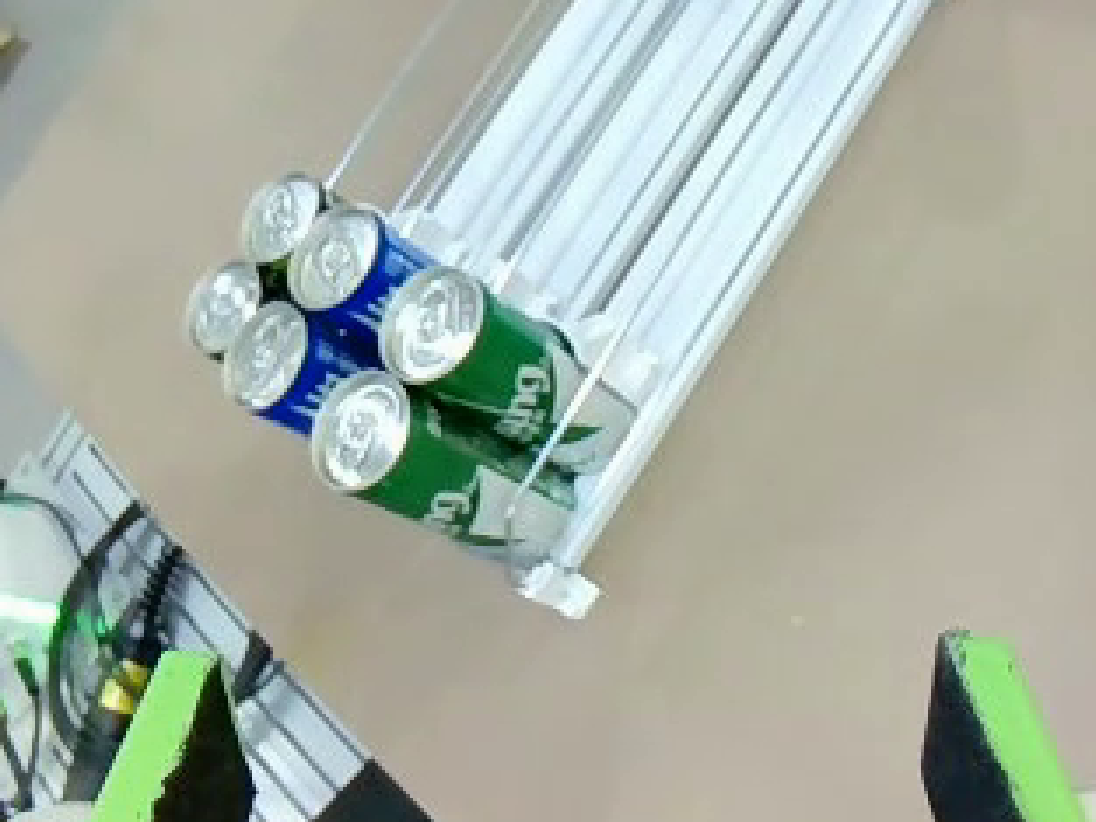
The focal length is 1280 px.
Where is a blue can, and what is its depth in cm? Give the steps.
Position in the image: (348, 264)
Edges: (318, 316), (387, 228)
Span in the image = √((387 - 318)² + (316 - 228)²) = 112 px
Physical span ≈ 4.9 cm
Depth = focal length · physical span / span in the image = 1280 · 4.9 / 112 = 56.0 cm
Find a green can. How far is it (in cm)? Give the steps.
Position in the image: (481, 358)
Edges: (474, 421), (535, 323)
Span in the image = √((535 - 474)² + (421 - 323)²) = 115 px
Physical span ≈ 4.8 cm
Depth = focal length · physical span / span in the image = 1280 · 4.8 / 115 = 53.4 cm
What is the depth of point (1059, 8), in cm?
58.8
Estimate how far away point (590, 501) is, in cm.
59.6
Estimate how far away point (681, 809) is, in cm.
52.0
